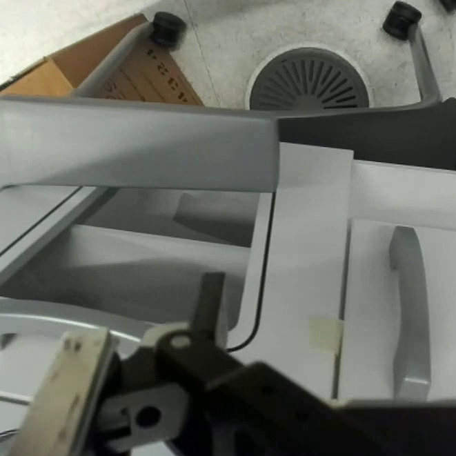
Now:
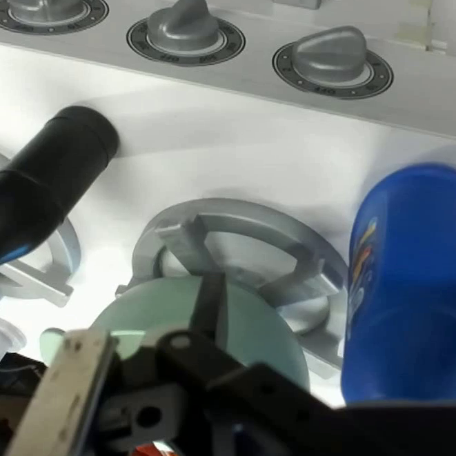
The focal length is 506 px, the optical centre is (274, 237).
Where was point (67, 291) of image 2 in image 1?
out of view
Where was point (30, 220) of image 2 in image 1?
out of view
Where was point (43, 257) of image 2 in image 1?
out of view
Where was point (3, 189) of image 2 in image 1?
out of view
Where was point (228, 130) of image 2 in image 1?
out of view
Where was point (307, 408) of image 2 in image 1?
on the gripper
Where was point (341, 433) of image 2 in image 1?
on the gripper
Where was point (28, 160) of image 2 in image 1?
out of view
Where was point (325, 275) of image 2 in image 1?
out of view
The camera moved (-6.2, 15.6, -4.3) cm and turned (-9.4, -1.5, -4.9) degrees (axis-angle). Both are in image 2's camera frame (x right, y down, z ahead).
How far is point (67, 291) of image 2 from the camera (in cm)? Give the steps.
Match in image 1: out of view, so can't triangulate
Depth by eye ~ 31.1 cm
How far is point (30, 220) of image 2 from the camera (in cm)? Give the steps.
Match in image 1: out of view, so can't triangulate
Depth by eye ~ 20.1 cm
